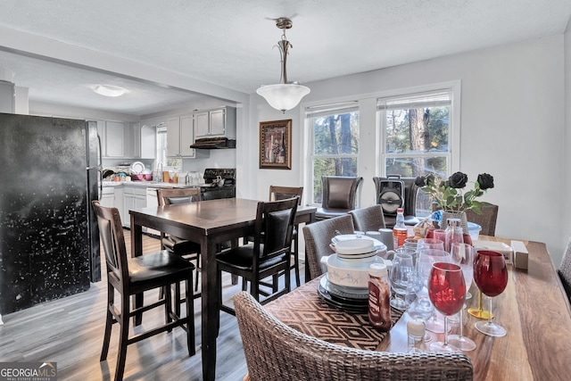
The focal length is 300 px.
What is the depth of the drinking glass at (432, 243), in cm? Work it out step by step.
Edges: (417, 244), (443, 244)
Physical size ≈ 8.8 cm
Size in the image = 443 - 417 = 26 px
Distance from the camera = focal length × physical size / size in the image = 300 × 8.8 / 26 = 101.5 cm
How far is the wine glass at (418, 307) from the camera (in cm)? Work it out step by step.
Edges: (418, 273), (420, 338)
Physical size ≈ 18.8 cm
Size in the image = √((420 - 418)² + (338 - 273)²) = 65 px
Distance from the camera = focal length × physical size / size in the image = 300 × 18.8 / 65 = 86.8 cm
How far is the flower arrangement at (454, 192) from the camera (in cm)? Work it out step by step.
Edges: (414, 184), (494, 184)
Physical size ≈ 35.1 cm
Size in the image = 494 - 414 = 80 px
Distance from the camera = focal length × physical size / size in the image = 300 × 35.1 / 80 = 131.6 cm
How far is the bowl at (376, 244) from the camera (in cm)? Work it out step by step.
Edges: (330, 241), (386, 246)
Physical size ≈ 20.8 cm
Size in the image = √((386 - 330)² + (246 - 241)²) = 56 px
Distance from the camera = focal length × physical size / size in the image = 300 × 20.8 / 56 = 111.4 cm
